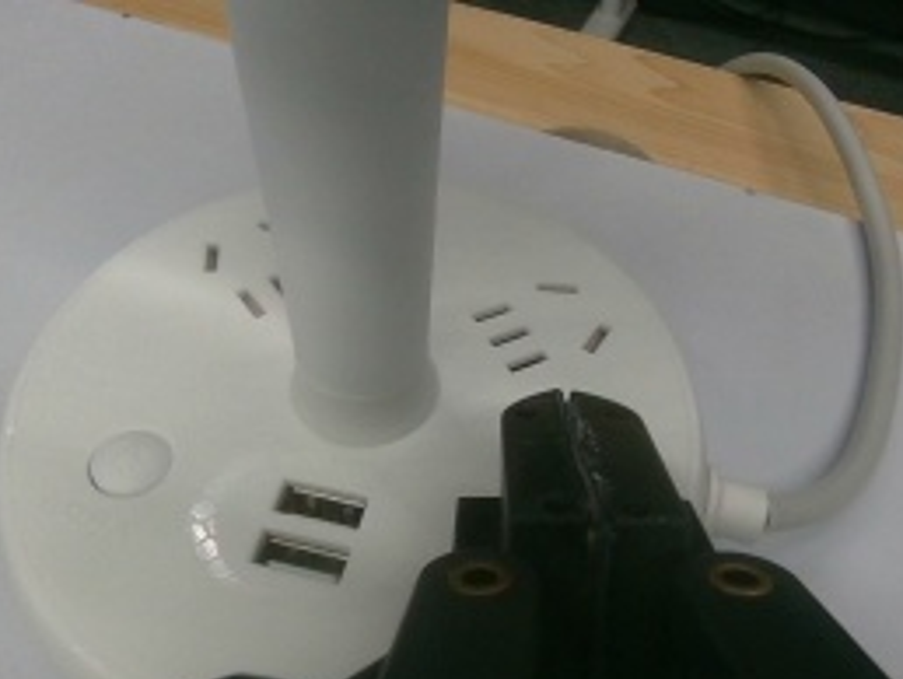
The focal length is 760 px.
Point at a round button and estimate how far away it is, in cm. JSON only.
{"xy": [131, 463], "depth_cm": 11.9}
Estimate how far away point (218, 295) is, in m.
0.139
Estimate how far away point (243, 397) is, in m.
0.127
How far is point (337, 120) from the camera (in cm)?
8.0
